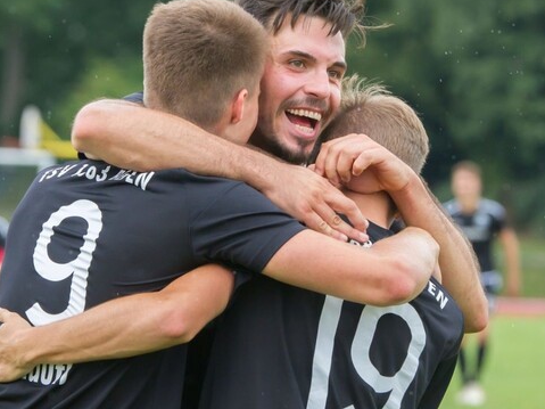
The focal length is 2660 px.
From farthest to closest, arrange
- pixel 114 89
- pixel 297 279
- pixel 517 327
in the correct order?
pixel 114 89 → pixel 517 327 → pixel 297 279

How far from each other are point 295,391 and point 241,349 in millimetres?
167

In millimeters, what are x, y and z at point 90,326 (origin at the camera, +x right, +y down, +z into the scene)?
(-409, 274, 5986)

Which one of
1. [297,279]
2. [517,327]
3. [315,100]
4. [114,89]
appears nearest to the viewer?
[297,279]

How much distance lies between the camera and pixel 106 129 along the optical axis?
6487mm

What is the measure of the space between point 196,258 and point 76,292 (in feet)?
1.06

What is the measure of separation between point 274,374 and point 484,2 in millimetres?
72800

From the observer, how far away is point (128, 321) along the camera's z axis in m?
5.92

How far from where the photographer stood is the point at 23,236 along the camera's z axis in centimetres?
639

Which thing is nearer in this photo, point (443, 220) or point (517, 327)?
point (443, 220)

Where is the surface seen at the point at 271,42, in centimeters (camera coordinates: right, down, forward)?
(0, -44, 723)

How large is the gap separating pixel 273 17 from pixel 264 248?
1641mm

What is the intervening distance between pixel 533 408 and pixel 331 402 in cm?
1901

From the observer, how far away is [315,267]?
588 centimetres

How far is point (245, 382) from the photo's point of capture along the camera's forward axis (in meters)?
6.04

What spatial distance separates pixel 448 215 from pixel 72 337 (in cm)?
155

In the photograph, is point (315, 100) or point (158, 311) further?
point (315, 100)

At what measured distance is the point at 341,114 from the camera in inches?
277

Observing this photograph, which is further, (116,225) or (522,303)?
(522,303)

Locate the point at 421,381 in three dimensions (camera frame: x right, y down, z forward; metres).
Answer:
(0.37, 0.44, 6.59)

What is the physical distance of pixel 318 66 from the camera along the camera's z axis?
7334 millimetres

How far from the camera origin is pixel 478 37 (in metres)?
79.4

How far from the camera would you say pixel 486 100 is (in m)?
79.5
